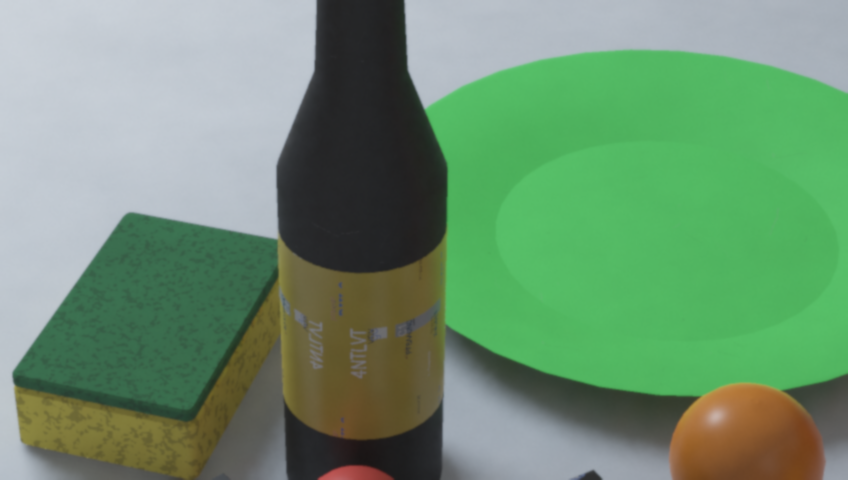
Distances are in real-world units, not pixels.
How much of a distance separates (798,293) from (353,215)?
26.5 centimetres

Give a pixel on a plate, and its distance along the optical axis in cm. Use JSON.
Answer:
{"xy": [650, 220], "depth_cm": 98.2}

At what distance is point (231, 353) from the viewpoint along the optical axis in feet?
2.814

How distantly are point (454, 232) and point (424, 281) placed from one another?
0.617 ft

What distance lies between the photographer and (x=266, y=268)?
2.943ft

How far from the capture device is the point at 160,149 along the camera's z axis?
1031 millimetres

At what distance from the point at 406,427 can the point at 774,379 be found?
0.156 m

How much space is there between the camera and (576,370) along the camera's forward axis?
873 mm

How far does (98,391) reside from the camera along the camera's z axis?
0.833m

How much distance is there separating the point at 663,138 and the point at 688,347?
0.157 meters

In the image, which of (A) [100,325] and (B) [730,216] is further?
(B) [730,216]

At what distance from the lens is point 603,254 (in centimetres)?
96.1

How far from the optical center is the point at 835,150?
101.5 centimetres

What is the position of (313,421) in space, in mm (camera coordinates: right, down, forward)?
(-40, 66, 809)

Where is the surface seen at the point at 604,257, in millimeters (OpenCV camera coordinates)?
(78, 8, 959)

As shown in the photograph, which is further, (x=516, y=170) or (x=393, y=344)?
(x=516, y=170)

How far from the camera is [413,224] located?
0.758 meters

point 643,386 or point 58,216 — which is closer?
point 643,386
